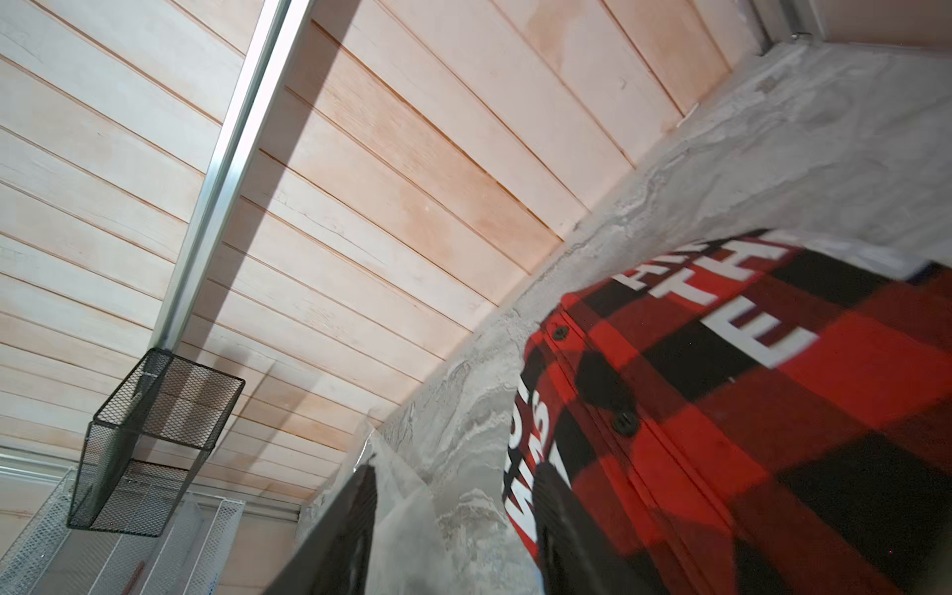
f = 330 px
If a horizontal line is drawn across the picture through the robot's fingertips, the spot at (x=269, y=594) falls below it.
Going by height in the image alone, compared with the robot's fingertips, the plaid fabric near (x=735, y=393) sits higher.
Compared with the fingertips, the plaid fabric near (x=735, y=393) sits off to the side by 13 cm right.
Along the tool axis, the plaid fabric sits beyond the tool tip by 6 cm.
